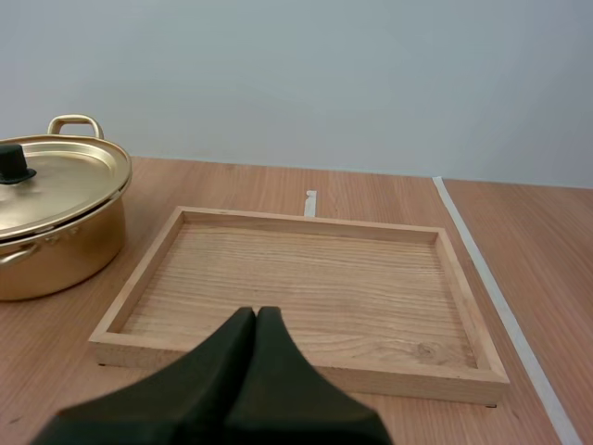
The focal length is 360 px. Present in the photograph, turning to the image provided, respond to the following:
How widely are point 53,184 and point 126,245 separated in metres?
0.08

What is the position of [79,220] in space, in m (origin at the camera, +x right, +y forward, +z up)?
(-0.155, 0.252, 0.004)

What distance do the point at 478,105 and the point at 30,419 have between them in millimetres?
488

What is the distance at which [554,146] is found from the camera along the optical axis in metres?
0.43

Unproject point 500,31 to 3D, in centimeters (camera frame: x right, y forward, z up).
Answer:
(21.0, 36.9, 20.3)

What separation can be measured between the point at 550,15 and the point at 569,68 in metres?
0.06

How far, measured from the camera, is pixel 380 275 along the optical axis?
304mm

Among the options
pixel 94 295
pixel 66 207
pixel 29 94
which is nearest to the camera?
pixel 66 207

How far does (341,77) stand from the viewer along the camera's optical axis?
408 mm

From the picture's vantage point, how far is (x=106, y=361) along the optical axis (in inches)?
9.14

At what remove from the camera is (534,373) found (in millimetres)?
242

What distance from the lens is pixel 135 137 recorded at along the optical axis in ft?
1.55

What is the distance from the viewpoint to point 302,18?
376mm

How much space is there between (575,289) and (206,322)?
0.31 metres

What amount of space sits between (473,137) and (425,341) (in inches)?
11.49

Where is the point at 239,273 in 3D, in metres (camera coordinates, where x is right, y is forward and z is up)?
(-0.049, 0.300, -0.039)

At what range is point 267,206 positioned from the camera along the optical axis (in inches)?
15.76

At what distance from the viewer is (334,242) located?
1.107ft

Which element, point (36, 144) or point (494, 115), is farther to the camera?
point (494, 115)

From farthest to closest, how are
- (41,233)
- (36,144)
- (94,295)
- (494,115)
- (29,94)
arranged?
(29,94) > (494,115) > (36,144) > (94,295) > (41,233)

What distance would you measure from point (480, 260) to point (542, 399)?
0.14m

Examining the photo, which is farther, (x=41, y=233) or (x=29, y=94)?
(x=29, y=94)
